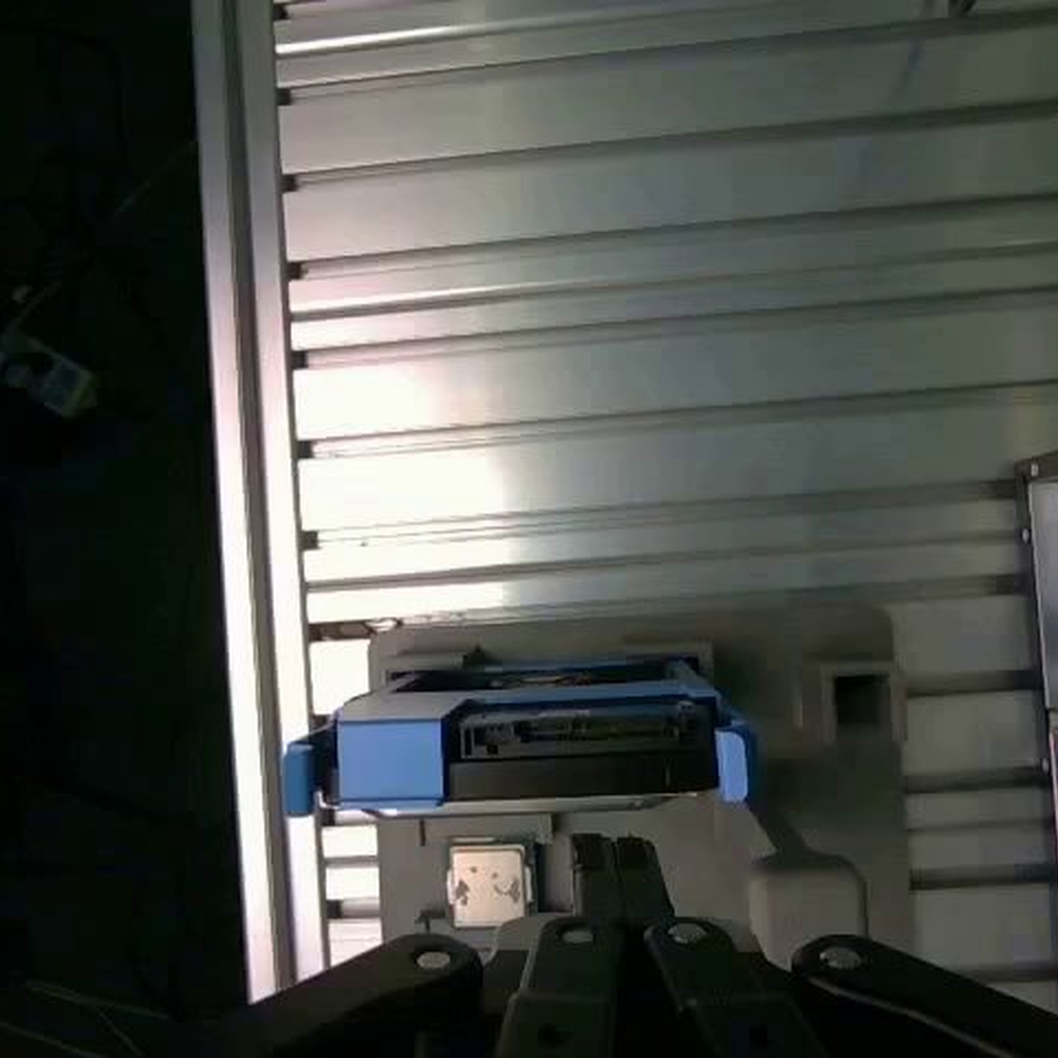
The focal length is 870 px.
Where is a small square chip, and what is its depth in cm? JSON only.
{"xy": [486, 884], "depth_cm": 34.9}
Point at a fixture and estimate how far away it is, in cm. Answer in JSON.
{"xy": [821, 880], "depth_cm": 22.0}
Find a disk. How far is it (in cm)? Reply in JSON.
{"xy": [514, 752], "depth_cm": 21.5}
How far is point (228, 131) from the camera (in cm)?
38.5
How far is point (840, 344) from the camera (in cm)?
36.8
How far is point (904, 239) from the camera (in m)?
0.37
